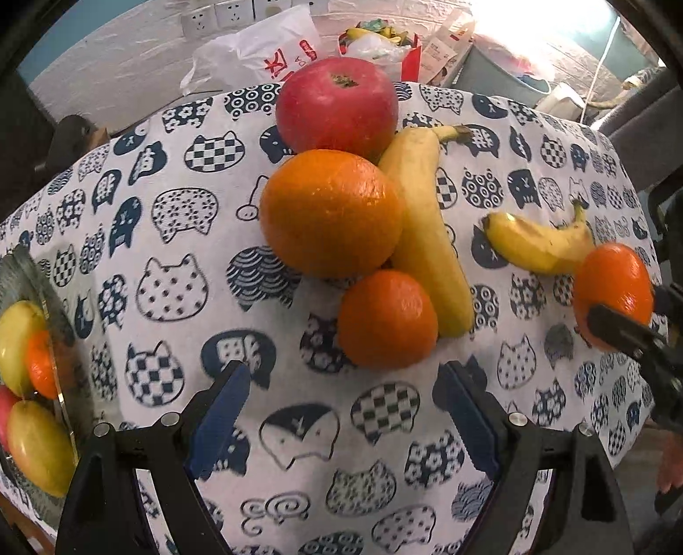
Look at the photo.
[request] Now find how far the surface at (437, 134) is from the smaller tangerine seen at (386, 319). Measure in mm. Format: JSON
[reply] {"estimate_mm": 141}
[request] From where this photo was taken, how far away is the surface at (267, 495)? Measure in mm. Format: JSON
[reply] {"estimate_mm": 107}
[request] Report the depth value at the surface at (406, 340). Measure in mm. Format: JSON
[reply] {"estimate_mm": 109}
[request] Which sits further from the lens, the smaller tangerine seen at (386, 319) or the surface at (237, 133)? Format: JSON
[reply] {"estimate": "surface at (237, 133)"}
